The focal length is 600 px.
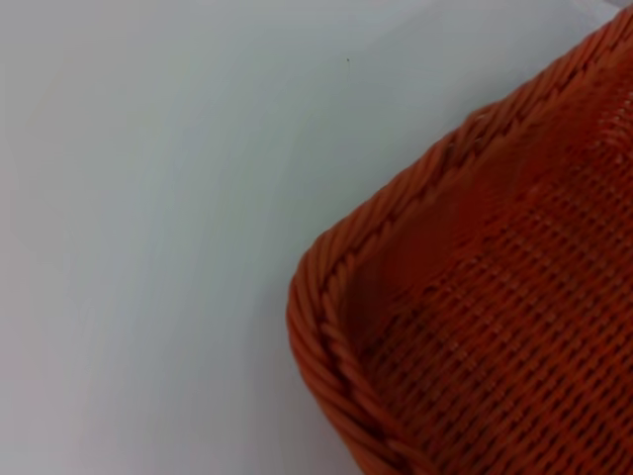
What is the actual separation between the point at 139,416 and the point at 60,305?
2.15 inches

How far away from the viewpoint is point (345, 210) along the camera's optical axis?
0.301 meters

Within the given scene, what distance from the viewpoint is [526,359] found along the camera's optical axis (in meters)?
0.285

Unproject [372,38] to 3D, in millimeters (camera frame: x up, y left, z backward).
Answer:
(119, -37, -355)

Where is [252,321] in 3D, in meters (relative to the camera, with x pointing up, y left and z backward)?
(-0.036, 0.025, -0.264)

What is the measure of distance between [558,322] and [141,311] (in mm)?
197

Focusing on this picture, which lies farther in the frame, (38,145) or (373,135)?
(373,135)

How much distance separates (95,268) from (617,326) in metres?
0.251

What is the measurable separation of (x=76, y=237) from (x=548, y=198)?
23.6 cm

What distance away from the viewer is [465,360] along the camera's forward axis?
27.6cm

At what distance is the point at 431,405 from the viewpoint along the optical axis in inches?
10.48

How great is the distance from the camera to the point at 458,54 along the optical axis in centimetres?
37.0

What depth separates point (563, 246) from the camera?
316 millimetres

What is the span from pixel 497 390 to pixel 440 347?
3.2 centimetres

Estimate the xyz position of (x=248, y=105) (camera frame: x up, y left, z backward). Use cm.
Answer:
(6.9, 3.1, -30.9)

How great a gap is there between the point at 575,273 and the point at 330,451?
0.157 metres

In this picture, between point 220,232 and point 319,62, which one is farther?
point 319,62

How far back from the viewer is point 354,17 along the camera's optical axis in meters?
0.358

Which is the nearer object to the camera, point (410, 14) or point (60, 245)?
point (60, 245)

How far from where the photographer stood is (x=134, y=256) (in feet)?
0.853

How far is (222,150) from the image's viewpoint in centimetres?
29.4
